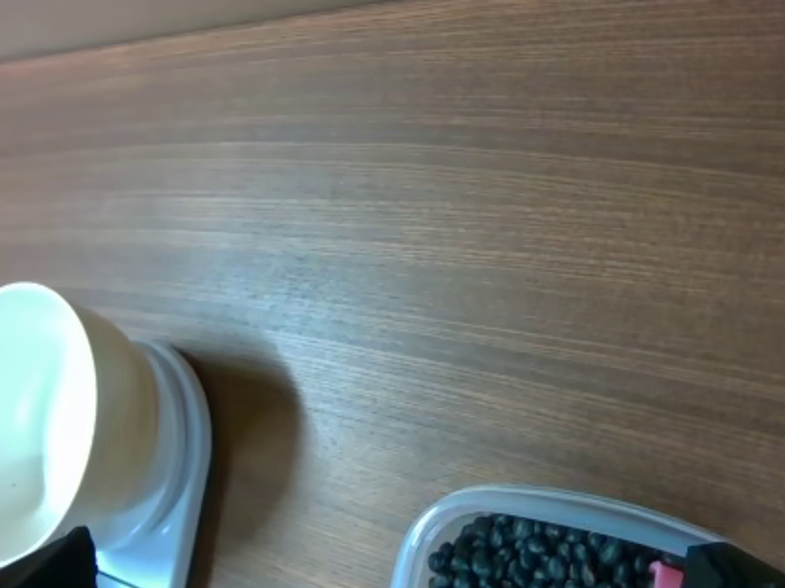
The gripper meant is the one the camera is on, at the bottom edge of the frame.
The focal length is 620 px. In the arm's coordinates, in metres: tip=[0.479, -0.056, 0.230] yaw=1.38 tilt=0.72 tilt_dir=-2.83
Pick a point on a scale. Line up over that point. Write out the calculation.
Scale: pixel (146, 562)
Where the gripper would land: (567, 504)
Offset right in the picture ≈ -0.276 m
Offset up in the picture ≈ -0.048 m
Picture right, in the arm's axes = (cos(yaw), sin(yaw)) = (cos(1.38), sin(1.38)) = (0.190, 0.982)
Picture up, in the arm's axes = (-sin(yaw), cos(yaw)) = (-0.982, 0.190)
Move = offset right × picture right + offset up × picture up = -0.276 × (0.190, 0.982) + (-0.048) × (-0.982, 0.190) = (-0.005, -0.280) m
New position = tip + move = (0.479, -0.056) + (-0.005, -0.280) = (0.474, -0.336) m
Distance to move = √((-0.005)² + (-0.280)²) = 0.280 m
Lined up already (within 0.02 m)? 0.280 ≥ 0.02, so no
